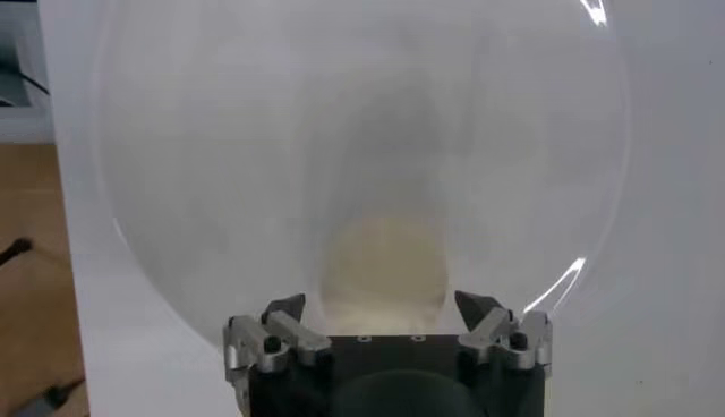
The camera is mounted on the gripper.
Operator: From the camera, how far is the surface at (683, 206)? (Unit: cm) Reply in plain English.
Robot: The camera is separated from the surface at (683, 206) by 28 centimeters.
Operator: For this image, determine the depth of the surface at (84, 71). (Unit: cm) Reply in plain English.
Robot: The range from the camera to the surface at (84, 71) is 21 centimeters.
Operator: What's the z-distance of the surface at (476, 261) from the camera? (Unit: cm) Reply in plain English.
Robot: In camera coordinates, the surface at (476, 261) has a depth of 25 centimeters.
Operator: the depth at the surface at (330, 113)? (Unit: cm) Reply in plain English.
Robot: The surface at (330, 113) is at a depth of 23 centimeters.
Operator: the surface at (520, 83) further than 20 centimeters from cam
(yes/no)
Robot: yes
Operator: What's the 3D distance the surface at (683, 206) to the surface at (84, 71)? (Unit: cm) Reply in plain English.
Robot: The estimated distance from the surface at (84, 71) to the surface at (683, 206) is 41 centimeters.
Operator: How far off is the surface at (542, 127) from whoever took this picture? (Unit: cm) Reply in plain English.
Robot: The surface at (542, 127) is at a depth of 25 centimeters.
